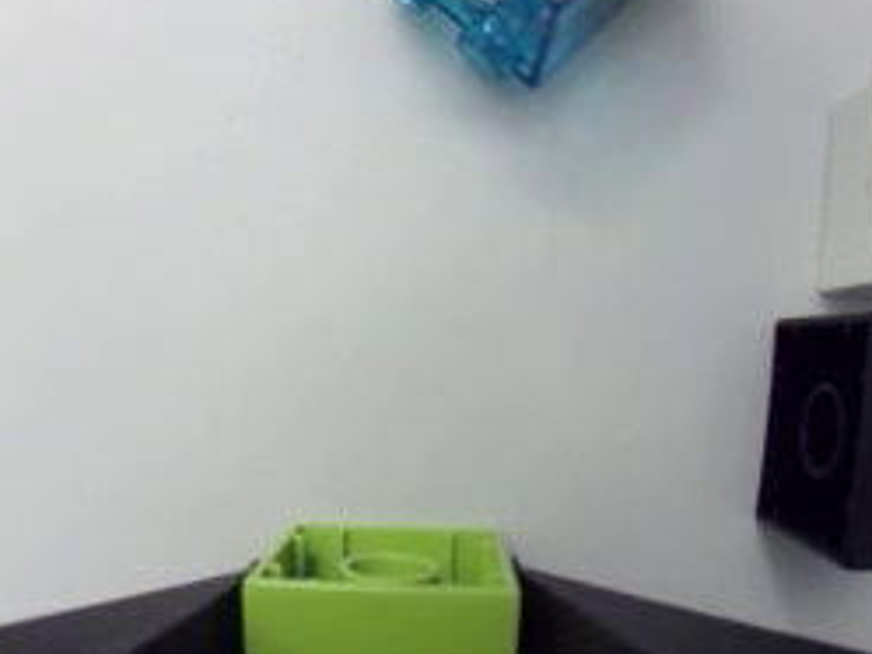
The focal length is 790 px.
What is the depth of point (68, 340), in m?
0.120
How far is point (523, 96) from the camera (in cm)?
11.3
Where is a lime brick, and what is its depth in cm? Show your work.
Position in the image: (379, 620)
Edge pixels: (244, 629), (517, 641)
Apparent size = √((517 - 244)² + (641 - 629)²) = 273 px
Real size ≈ 3.1 cm
Depth = focal length × real size / apparent size = 790 × 3.1 / 273 = 9.0 cm
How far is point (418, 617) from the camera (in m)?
0.086
